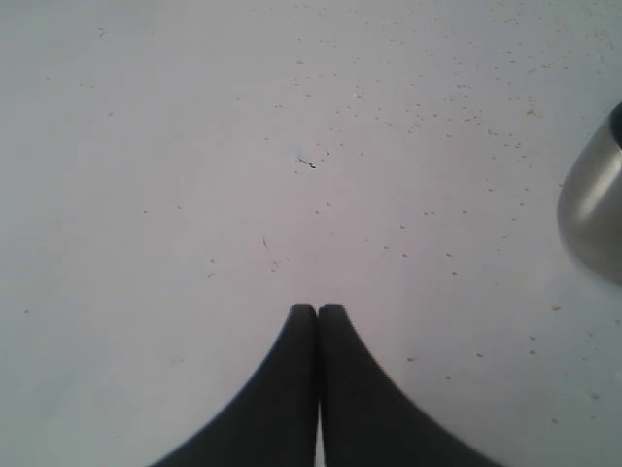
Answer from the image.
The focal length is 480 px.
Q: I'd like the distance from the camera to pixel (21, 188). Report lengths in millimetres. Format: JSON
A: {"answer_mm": 311}
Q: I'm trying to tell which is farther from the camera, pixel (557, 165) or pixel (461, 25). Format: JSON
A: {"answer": "pixel (461, 25)"}
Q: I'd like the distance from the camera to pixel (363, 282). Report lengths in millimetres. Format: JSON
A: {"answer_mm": 256}
